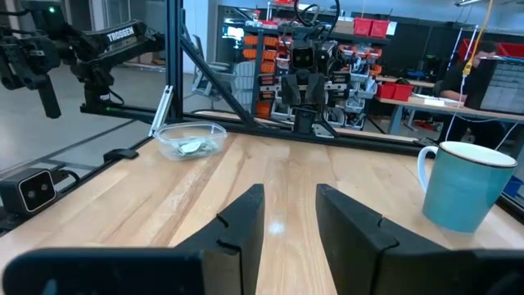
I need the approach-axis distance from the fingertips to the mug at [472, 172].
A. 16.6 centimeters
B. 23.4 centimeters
B
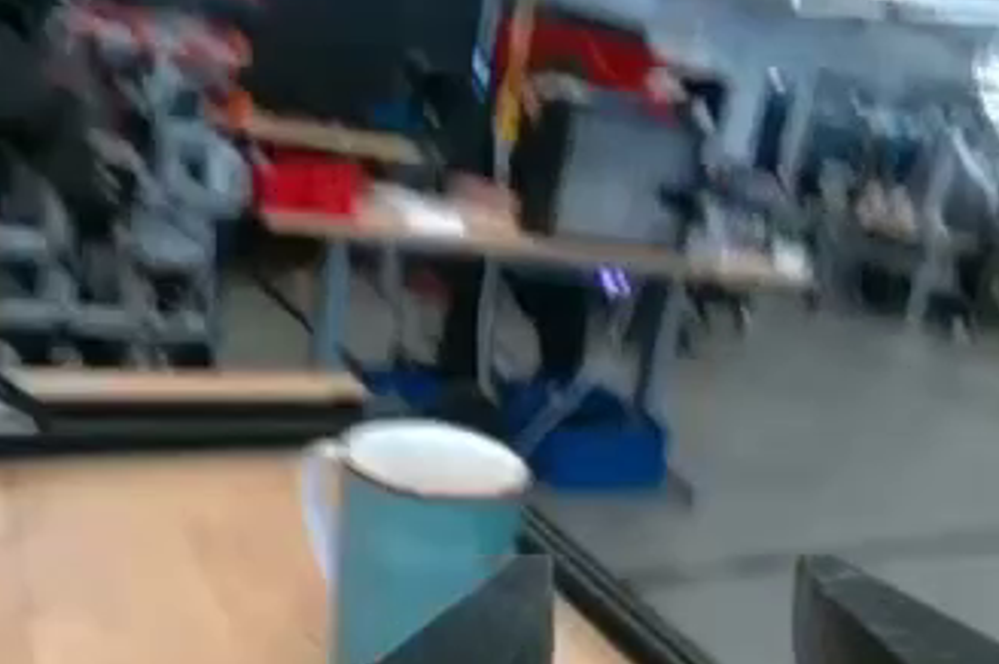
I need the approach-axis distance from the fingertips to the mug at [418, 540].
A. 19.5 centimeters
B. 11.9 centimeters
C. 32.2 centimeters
C
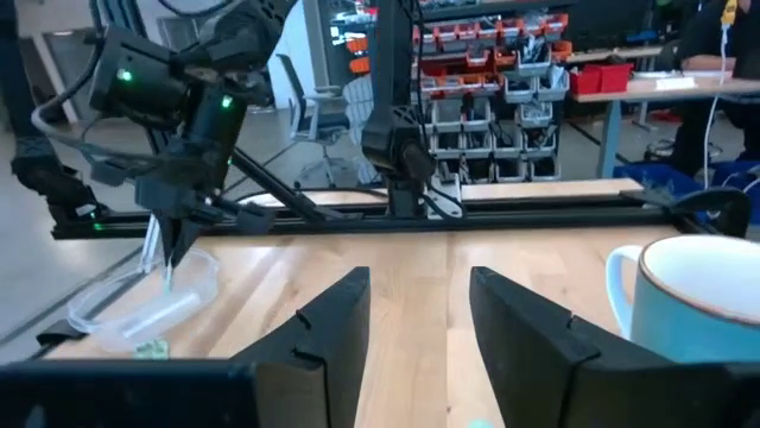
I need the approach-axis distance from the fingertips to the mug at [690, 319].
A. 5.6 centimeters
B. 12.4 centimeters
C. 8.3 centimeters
C
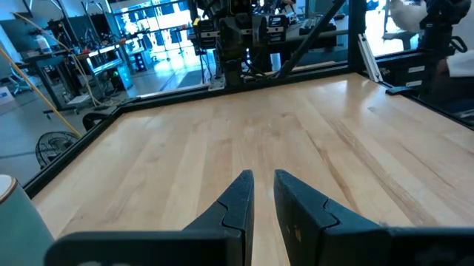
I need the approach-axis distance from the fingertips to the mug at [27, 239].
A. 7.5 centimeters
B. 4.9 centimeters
A
